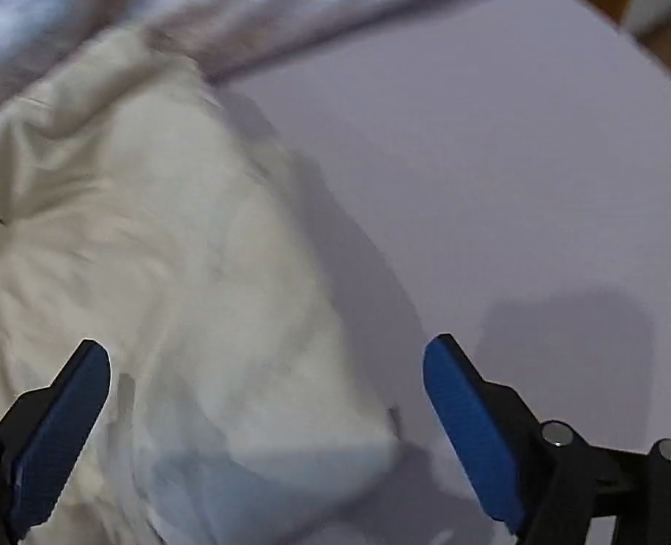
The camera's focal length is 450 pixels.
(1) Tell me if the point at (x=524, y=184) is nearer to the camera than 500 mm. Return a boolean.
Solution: true
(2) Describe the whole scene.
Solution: A crumpled cream cloth item lies on a smooth, pale lilac-grey surface, with shadows falling across both. Two black gripper fingers with blue pads reach in from the lower left and lower right. Along the top left there is a blurry, pale bluish and brownish area.
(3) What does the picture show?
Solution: A gripper with blue-padded fingers is positioned over a wrinkled cream piece of fabric on a pale, flat surface.
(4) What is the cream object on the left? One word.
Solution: Fabric
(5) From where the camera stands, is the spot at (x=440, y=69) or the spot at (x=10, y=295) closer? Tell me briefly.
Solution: That would be the spot at (x=10, y=295).
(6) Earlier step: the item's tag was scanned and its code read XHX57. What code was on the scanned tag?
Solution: It was XHX57.
